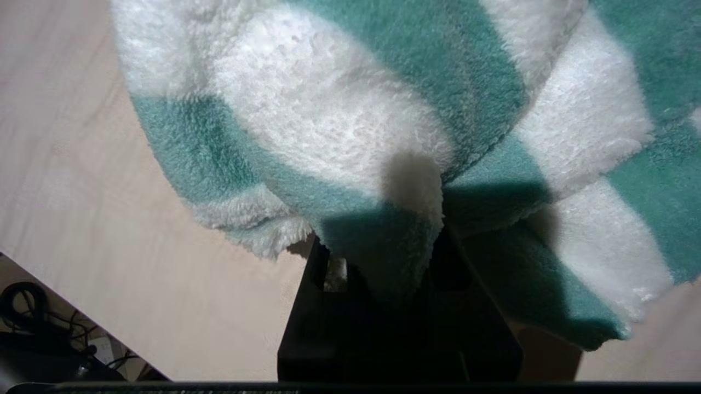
How much extra distance from the camera does the spot at pixel [21, 20] have compared with the spot at pixel [566, 238]? Roughly is fine. Write numbers in words. Answer: forty-two millimetres
Depth of the spot at pixel [544, 219] from the viewer? Roughly is fine. Write numbers in words. Answer: one hundred twenty millimetres
What depth would a depth sensor at the camera report for the spot at pixel [547, 236]? Roughly is fine. Write numbers in words. Answer: one hundred twenty-two millimetres
How far is the spot at pixel [544, 219] located from the spot at pixel [566, 238]? Roughly is fine. Write numbers in words. Answer: ten millimetres
What distance separates the spot at pixel [547, 236] from the spot at pixel [21, 20]? Roughly is fine. Write numbers in words. Answer: two hundred forty-four millimetres
